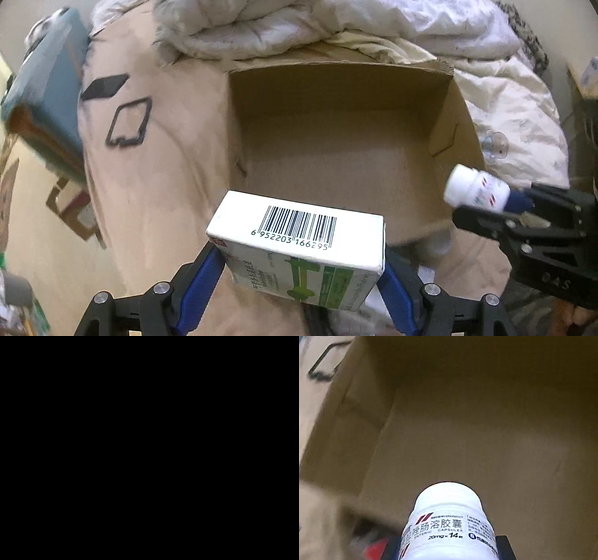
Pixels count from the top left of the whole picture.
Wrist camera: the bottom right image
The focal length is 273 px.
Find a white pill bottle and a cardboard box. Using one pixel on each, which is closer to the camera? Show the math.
White pill bottle: at (449, 558), depth: about 8.4 cm
Cardboard box: at (496, 416), depth: about 29.8 cm
Compare the depths: 8.4 < 29.8
Answer: white pill bottle
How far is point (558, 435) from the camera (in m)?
0.266
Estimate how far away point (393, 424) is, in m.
0.338
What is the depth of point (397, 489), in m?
0.304
